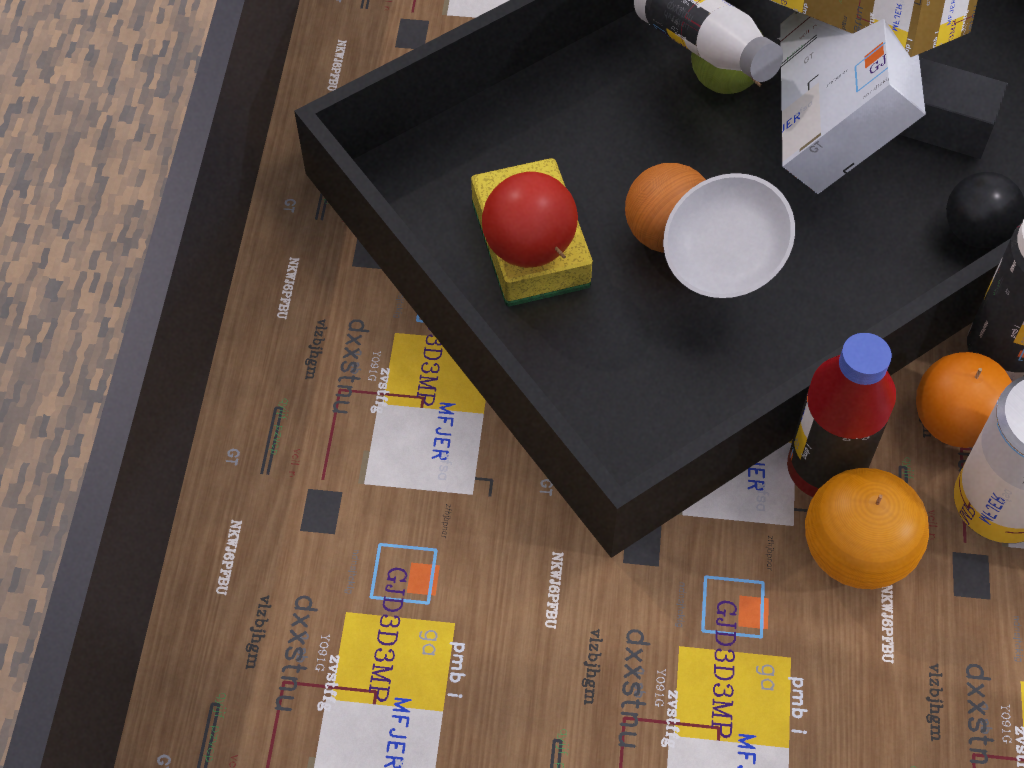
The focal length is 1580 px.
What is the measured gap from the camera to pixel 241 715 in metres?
1.014

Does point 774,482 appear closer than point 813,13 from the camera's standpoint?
Yes

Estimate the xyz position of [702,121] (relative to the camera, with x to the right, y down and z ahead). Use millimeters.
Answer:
(152, -209, 1260)

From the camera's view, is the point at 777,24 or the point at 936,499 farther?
the point at 777,24

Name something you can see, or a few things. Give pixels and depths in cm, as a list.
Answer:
- box (842, 96): 114.2 cm
- bowl (729, 235): 113.3 cm

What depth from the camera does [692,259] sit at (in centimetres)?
113.6

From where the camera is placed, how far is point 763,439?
1.077 metres

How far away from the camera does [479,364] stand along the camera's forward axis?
1.101 m

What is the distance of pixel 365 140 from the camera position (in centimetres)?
123.2

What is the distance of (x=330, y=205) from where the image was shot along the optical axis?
1222 mm

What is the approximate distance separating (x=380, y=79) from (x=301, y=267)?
0.503 ft

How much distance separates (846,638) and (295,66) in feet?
2.087

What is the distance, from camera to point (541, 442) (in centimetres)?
107.0

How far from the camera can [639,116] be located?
4.143ft

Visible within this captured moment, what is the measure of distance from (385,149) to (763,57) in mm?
302

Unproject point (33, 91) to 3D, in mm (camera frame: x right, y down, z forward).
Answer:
(-625, -382, 2067)

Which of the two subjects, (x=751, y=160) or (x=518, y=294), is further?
(x=751, y=160)

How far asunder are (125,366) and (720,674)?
0.428 meters
